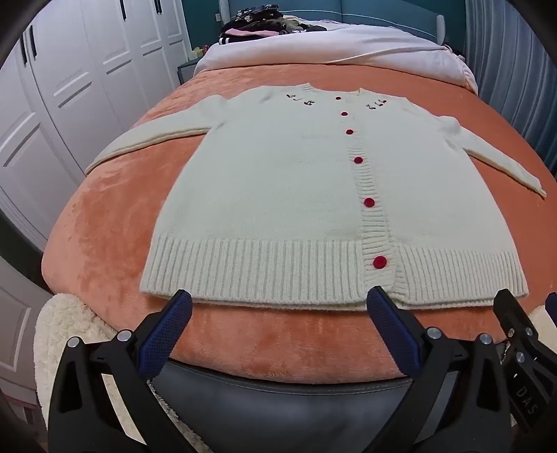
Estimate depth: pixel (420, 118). About 36.4 cm.
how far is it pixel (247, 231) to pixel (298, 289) About 8.0 cm.
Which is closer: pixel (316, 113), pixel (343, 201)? Pixel (343, 201).
